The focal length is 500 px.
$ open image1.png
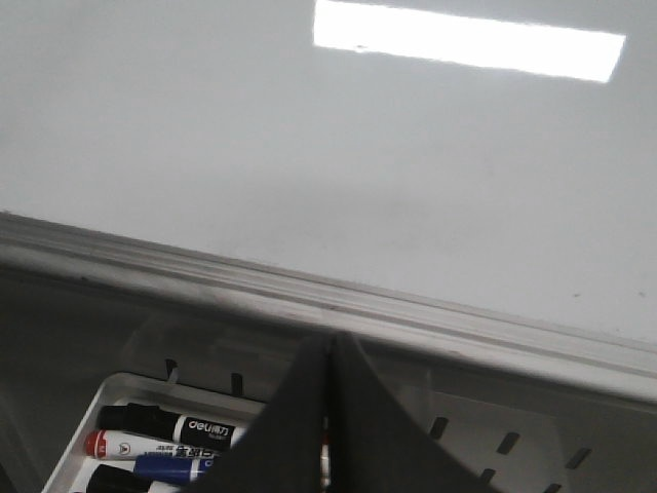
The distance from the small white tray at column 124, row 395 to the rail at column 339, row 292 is 18.8 cm.
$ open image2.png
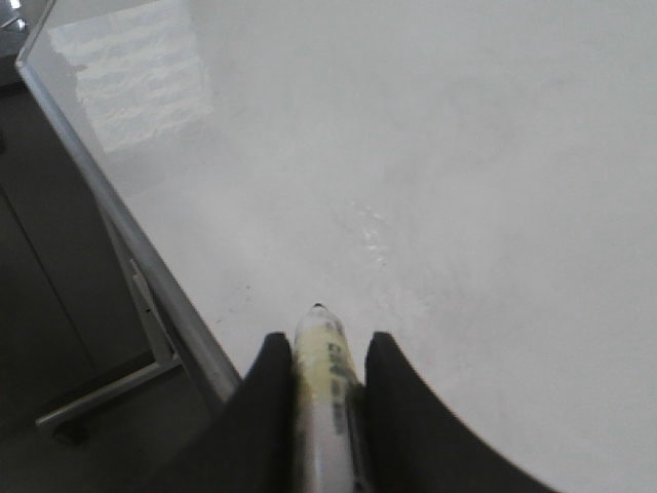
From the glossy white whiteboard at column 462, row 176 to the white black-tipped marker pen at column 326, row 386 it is 18.2 cm.
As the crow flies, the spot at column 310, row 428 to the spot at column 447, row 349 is 16.4 cm.
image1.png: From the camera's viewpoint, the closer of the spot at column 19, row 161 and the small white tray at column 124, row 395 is the spot at column 19, row 161.
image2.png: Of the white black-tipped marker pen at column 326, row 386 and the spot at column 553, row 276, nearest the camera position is the white black-tipped marker pen at column 326, row 386.
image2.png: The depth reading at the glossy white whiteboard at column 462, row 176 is 25.1 cm.
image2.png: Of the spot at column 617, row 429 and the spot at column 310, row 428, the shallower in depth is the spot at column 310, row 428.
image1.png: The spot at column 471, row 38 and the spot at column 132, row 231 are 15.4 cm apart.
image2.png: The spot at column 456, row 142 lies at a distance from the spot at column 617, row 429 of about 14.5 cm.
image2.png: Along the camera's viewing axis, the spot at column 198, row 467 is 6.6 cm out.
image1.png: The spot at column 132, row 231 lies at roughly 20.0 cm from the camera.
